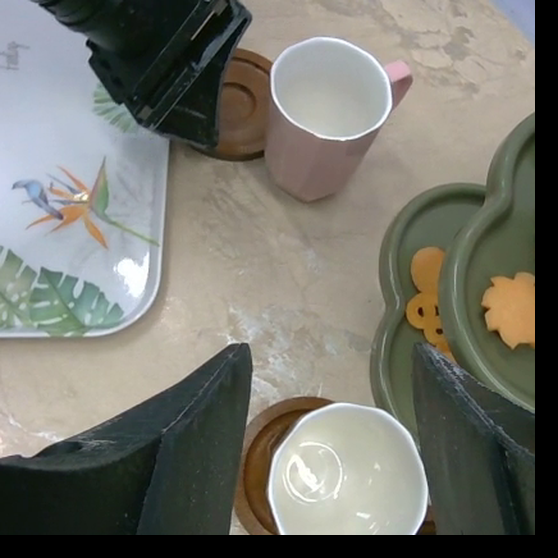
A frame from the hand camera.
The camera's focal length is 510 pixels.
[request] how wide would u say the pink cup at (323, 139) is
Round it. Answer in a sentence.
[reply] The width of the pink cup at (323, 139) is 3 inches.
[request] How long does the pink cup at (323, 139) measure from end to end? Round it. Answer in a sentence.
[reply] The physical length of the pink cup at (323, 139) comes to roughly 5 inches.
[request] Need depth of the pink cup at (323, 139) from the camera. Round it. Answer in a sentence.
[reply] The estimated depth of the pink cup at (323, 139) from the camera is 13 inches.
